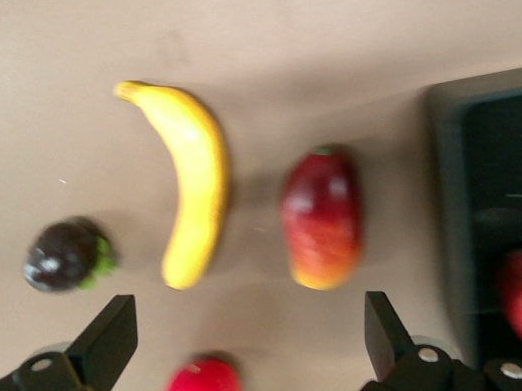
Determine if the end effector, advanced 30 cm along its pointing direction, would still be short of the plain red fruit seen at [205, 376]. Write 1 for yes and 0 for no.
0
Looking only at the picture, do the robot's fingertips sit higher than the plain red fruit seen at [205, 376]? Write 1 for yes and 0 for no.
1
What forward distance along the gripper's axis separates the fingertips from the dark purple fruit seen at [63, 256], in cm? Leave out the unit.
15.8
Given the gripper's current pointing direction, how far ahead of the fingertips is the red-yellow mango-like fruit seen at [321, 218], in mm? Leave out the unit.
119
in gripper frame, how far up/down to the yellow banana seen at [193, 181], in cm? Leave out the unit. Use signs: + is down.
-2.9
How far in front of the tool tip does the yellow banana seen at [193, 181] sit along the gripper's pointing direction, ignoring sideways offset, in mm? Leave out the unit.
145
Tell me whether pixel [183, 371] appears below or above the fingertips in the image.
below
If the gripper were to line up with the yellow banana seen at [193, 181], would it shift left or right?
left
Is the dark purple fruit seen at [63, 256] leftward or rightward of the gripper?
left
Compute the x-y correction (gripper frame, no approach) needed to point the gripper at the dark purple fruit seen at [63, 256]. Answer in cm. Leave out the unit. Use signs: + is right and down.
[-17.1, 3.7]
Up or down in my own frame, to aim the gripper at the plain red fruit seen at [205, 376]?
down
